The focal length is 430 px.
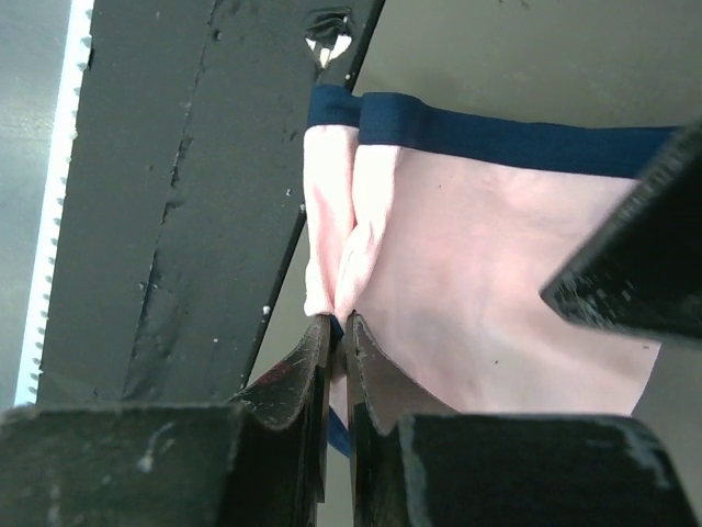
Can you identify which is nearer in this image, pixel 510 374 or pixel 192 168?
pixel 510 374

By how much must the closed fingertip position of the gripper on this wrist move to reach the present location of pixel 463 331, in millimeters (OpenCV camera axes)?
(48, 5, 20)

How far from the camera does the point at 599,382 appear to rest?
0.17 metres

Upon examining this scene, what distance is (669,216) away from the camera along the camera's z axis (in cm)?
8.4

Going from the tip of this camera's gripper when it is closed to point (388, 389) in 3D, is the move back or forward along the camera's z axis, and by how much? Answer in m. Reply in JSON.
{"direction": "back", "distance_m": 0.064}

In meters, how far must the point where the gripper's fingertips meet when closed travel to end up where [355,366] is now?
0.05

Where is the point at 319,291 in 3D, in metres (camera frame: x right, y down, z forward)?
(-0.010, 0.008, 0.139)

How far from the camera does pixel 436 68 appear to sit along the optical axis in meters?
0.17

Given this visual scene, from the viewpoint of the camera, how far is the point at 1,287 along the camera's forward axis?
232 millimetres

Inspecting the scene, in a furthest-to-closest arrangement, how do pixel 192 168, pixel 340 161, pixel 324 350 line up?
pixel 192 168 → pixel 340 161 → pixel 324 350

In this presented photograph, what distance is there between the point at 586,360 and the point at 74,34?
0.25 metres

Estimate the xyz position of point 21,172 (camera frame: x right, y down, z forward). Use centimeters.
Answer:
(-16.2, -4.6, 20.9)

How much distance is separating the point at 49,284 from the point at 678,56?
295 millimetres

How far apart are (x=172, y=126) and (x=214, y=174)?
2.7 centimetres

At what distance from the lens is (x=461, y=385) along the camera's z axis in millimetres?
172

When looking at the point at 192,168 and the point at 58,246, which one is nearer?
the point at 192,168

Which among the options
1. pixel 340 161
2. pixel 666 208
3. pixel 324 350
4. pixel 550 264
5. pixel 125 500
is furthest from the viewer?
pixel 550 264

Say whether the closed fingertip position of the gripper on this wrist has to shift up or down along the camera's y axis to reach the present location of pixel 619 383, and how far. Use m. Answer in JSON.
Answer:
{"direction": "down", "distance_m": 0.026}

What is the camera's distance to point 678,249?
8.6cm

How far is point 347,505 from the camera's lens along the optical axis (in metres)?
0.23

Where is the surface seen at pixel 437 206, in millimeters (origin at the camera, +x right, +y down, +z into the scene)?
(32, -23, 162)

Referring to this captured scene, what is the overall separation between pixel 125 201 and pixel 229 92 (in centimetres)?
7.3

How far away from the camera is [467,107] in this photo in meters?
0.17

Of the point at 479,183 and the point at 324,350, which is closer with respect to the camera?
the point at 324,350

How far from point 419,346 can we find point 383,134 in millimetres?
82

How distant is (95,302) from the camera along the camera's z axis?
220mm
